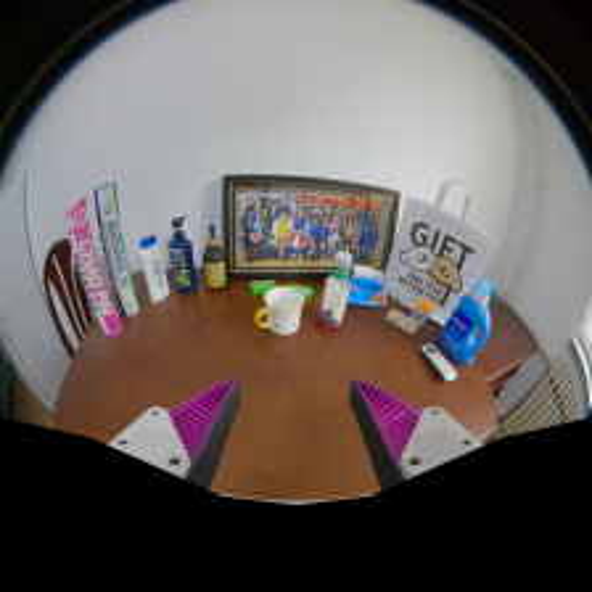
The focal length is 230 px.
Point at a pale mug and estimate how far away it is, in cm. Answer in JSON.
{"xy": [281, 323], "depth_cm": 54.9}
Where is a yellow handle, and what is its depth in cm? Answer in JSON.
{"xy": [260, 313], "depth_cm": 53.3}
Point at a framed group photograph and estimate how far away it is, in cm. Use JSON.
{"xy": [273, 225], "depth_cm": 71.5}
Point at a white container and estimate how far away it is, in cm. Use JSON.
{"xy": [151, 255], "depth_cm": 54.9}
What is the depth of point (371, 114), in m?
0.58
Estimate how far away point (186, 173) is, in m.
0.61
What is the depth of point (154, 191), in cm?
61.5
